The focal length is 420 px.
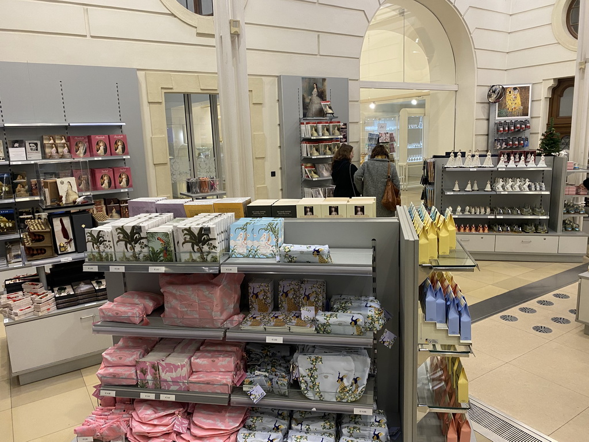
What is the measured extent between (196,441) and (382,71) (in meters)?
7.84

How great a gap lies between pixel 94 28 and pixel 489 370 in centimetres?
559

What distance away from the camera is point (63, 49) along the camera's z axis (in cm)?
485

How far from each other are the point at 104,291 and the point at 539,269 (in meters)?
5.67

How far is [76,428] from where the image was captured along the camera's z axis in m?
2.49

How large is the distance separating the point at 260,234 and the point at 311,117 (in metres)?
4.74

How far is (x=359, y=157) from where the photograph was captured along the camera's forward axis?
25.2 feet

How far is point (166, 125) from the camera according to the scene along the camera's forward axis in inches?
228

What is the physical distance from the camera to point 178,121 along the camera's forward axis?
245 inches

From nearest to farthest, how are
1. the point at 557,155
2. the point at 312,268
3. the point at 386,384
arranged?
the point at 312,268 < the point at 386,384 < the point at 557,155

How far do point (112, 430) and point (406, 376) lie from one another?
5.79 ft

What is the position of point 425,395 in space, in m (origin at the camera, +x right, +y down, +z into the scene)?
(0.73, 0.97, 2.31)

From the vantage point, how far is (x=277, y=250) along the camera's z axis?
2.30 metres

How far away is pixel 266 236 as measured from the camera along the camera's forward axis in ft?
7.60

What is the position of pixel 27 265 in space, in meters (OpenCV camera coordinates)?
(-2.17, 0.36, 3.39)

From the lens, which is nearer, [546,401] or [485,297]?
[546,401]

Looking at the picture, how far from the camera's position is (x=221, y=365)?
2.37 m

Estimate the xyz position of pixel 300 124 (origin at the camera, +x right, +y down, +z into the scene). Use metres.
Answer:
(0.10, -1.54, 6.65)

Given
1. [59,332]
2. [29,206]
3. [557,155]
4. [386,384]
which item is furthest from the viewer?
[557,155]

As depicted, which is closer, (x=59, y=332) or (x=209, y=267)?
(x=209, y=267)

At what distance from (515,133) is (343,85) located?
14.4 feet

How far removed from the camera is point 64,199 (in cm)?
352
